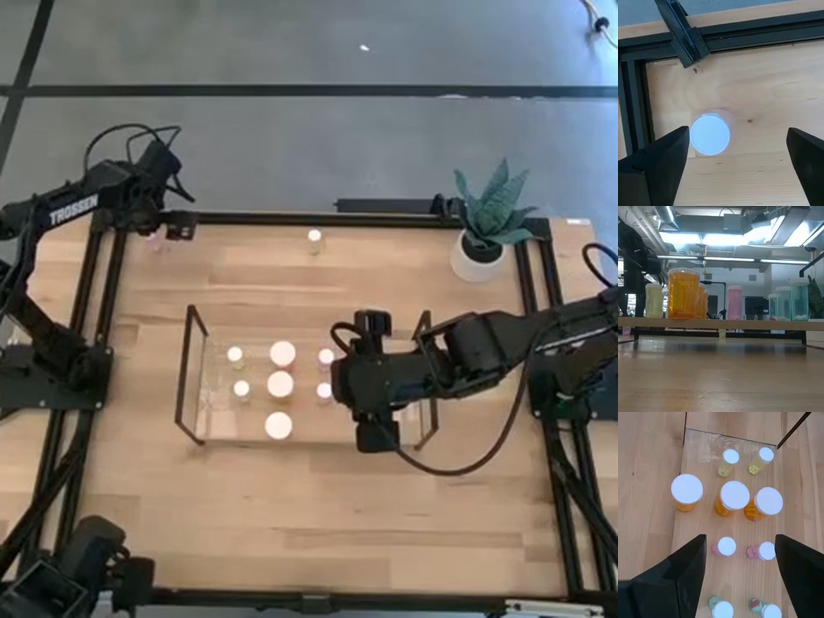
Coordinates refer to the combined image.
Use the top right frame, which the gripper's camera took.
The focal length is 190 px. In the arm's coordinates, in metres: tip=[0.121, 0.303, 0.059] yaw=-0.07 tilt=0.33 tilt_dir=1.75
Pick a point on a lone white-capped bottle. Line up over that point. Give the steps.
Lone white-capped bottle: at (710, 134)
Where the gripper would land: (739, 123)
Gap right in the image: about -0.017 m
Gap up in the image: about 0.000 m
Image right, in the arm's axes = (cos(yaw), sin(yaw)) = (cos(-0.07), sin(-0.07)) = (0.998, -0.070)
Image up, in the arm's axes = (-sin(yaw), cos(yaw)) = (0.070, 0.998)
Move = gap right * image right + gap up * image up = -0.017 * (0.998, -0.070) + 0.000 * (0.070, 0.998) = (-0.017, 0.001) m
Goal = tip + move = (0.121, 0.303) + (-0.017, 0.001) = (0.104, 0.304) m
Length of the move = sqrt((-0.017)^2 + 0.001^2) = 0.017 m
Lined up to begin with (within 0.02 m)? 0.017 < 0.02, so yes
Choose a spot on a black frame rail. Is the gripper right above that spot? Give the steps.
Black frame rail: at (629, 108)
Where the gripper would land: (739, 123)
Gap right in the image: about -0.100 m
Gap up in the image: about 0.014 m
Image right, in the arm's axes = (cos(yaw), sin(yaw)) = (cos(-0.07), sin(-0.07)) = (0.998, -0.070)
Image up, in the arm's axes = (-sin(yaw), cos(yaw)) = (0.070, 0.998)
Move = gap right * image right + gap up * image up = -0.100 * (0.998, -0.070) + 0.014 * (0.070, 0.998) = (-0.099, 0.021) m
Goal = tip + move = (0.121, 0.303) + (-0.099, 0.021) = (0.022, 0.324) m
Length of the move = sqrt((-0.099)^2 + 0.021^2) = 0.101 m
Lined up (within 0.02 m)? 0.101 >= 0.02, so no
